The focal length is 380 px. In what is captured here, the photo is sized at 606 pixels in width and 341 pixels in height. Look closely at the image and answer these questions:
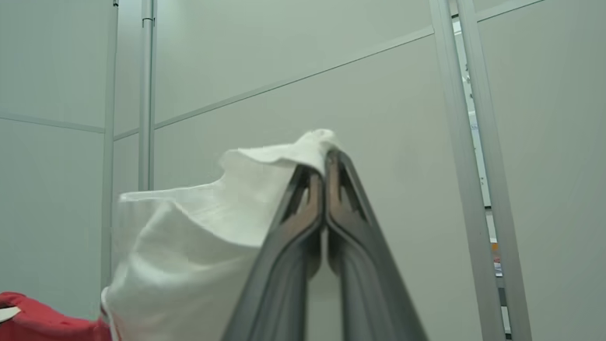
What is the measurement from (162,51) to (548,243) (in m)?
1.021

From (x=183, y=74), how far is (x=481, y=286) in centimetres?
85.3

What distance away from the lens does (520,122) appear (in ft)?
1.945

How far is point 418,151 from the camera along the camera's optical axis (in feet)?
2.251

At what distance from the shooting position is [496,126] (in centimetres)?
61.2

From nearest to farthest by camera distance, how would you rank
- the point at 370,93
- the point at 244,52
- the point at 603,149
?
1. the point at 603,149
2. the point at 370,93
3. the point at 244,52

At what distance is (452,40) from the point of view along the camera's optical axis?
25.46 inches

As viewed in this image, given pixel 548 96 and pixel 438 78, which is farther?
pixel 438 78

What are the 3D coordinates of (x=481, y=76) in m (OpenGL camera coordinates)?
(0.296, 0.155, -0.620)

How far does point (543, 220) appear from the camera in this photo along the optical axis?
0.579 metres

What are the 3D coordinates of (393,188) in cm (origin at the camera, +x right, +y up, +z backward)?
(16.6, -3.3, -71.1)

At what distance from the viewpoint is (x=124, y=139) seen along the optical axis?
1117mm

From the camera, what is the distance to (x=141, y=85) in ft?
3.596

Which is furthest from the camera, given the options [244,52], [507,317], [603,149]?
[244,52]

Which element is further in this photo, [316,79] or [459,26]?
[316,79]

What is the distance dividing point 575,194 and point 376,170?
1.032ft

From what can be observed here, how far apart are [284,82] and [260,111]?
0.298ft

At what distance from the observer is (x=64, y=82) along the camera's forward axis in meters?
1.025

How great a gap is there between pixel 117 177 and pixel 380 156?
31.12 inches

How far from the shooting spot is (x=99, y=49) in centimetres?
110.0

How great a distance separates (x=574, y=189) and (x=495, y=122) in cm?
14.7

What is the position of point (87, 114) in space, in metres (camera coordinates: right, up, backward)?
(-0.607, 0.157, -1.078)
